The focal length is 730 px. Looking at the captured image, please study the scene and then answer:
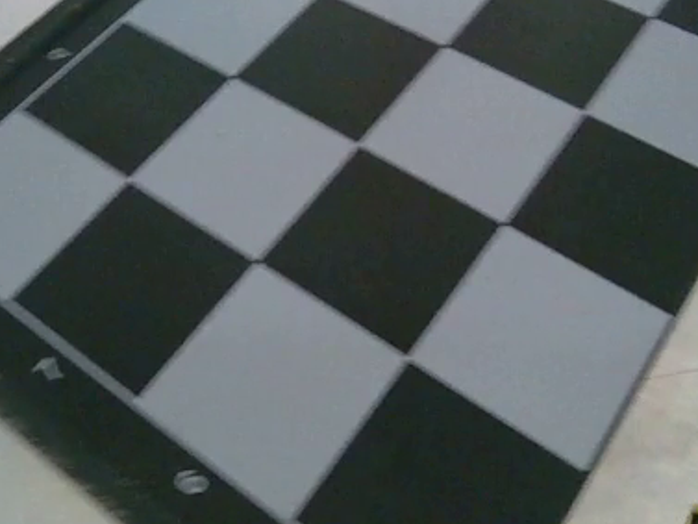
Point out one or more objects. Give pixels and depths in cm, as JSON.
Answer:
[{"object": "chessboard", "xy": [423, 178], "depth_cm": 17.4}]

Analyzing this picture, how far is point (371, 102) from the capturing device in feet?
0.609

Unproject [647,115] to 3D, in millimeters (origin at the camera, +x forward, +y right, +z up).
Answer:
(183, 73, 36)

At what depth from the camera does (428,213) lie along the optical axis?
0.554ft

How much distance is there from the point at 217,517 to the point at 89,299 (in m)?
0.056

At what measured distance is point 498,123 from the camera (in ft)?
0.598

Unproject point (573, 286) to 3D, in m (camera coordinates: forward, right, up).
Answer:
(0.159, 0.048, -0.005)

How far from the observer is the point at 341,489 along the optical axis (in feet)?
0.451

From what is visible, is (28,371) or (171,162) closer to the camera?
(28,371)

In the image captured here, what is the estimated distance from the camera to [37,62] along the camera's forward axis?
193 millimetres

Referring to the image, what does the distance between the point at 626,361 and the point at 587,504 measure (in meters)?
0.046

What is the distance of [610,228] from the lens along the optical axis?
0.547 feet

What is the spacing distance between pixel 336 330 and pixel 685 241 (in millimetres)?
80

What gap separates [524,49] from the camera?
0.638 feet

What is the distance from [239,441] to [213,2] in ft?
0.415

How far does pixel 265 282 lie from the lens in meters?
0.160

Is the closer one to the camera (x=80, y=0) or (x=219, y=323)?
(x=219, y=323)

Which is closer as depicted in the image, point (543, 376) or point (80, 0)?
point (543, 376)
